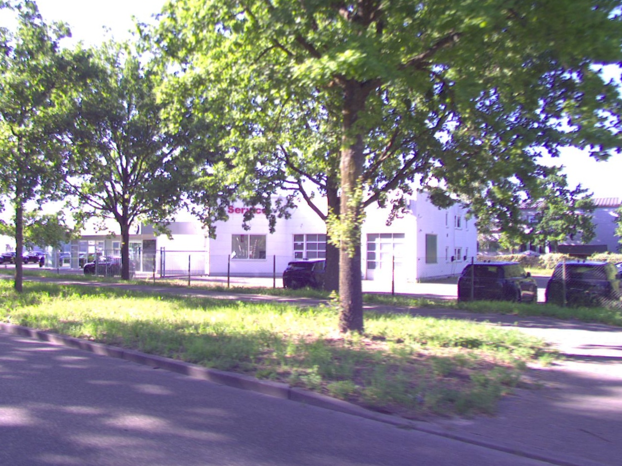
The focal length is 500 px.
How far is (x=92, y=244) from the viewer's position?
57.9 metres

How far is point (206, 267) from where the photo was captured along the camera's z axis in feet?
142

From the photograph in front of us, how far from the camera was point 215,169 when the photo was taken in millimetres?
17305

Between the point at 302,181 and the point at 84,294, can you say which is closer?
the point at 84,294

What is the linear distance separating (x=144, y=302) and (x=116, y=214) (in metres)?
12.3

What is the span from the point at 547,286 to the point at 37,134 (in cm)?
1643

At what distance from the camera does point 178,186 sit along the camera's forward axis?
62.6 ft

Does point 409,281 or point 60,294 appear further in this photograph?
point 409,281

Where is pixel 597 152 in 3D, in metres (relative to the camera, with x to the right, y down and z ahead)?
(4.32, -1.19, 8.40)

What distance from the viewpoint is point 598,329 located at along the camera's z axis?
9926mm

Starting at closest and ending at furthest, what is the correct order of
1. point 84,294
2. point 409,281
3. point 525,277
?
point 84,294 < point 525,277 < point 409,281

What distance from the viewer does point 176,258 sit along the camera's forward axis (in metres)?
43.1

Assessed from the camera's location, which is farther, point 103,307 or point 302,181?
point 302,181

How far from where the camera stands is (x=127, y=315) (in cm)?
1058

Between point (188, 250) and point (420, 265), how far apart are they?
19641 mm

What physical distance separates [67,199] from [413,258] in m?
23.1

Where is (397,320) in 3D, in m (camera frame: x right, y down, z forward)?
(1.63, 1.63, 9.97)

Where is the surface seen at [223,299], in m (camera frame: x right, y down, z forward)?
(-2.59, 1.90, 14.45)

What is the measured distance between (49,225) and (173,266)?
1644 cm

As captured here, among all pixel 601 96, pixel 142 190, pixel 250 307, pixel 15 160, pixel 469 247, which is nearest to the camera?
pixel 601 96

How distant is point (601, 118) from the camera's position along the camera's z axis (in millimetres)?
7440

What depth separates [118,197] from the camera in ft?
75.4

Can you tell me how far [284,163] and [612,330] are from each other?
9349 mm
